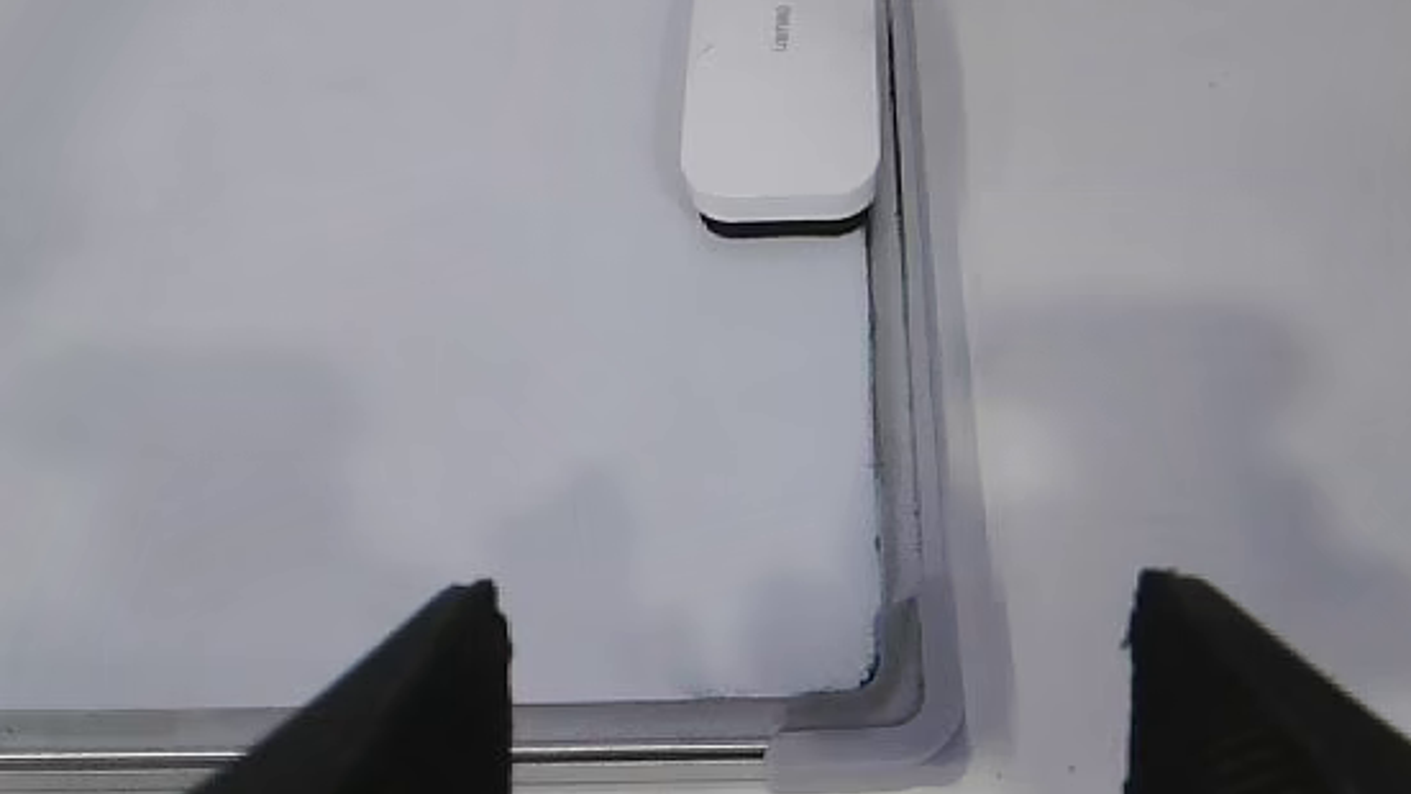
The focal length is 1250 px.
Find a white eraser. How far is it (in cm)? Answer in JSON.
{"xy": [782, 111], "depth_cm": 38.6}
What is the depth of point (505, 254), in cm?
39.5
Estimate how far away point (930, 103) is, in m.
0.437
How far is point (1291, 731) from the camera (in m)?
0.089
